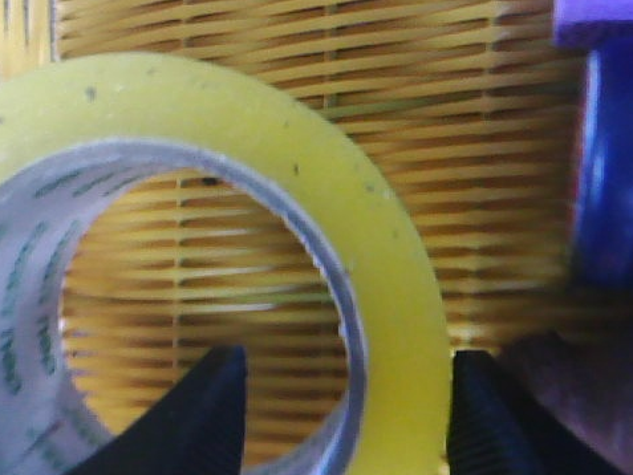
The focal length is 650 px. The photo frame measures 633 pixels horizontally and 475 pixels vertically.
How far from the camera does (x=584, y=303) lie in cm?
14.9

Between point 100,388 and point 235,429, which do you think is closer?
point 235,429

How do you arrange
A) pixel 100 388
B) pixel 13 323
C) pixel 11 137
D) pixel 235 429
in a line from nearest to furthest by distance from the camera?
pixel 235 429 < pixel 11 137 < pixel 13 323 < pixel 100 388

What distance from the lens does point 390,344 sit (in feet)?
0.33

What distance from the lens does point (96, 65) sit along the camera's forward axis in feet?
0.34

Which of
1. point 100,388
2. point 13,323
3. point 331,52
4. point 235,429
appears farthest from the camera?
point 100,388

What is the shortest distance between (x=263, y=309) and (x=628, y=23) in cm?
10.6

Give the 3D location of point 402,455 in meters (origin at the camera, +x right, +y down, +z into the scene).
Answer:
(0.013, 0.034, 0.101)

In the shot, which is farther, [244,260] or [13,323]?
[244,260]

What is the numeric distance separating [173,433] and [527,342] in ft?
0.29

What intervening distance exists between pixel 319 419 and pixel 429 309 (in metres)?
0.08

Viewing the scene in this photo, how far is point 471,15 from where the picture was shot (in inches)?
6.01

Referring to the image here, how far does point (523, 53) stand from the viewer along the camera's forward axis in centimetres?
15.0

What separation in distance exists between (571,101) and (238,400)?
104 mm

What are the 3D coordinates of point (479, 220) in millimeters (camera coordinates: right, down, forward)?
(39, -4, 154)

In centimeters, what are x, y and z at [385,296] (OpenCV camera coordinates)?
(1.1, 0.9, 10.0)

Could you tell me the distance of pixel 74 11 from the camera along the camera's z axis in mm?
176

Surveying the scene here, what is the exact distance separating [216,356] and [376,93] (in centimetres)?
8.2

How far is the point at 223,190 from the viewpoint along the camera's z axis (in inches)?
6.71

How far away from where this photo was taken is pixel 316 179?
10.0cm

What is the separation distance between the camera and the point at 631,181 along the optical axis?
0.11m

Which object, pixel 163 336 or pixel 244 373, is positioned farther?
pixel 163 336
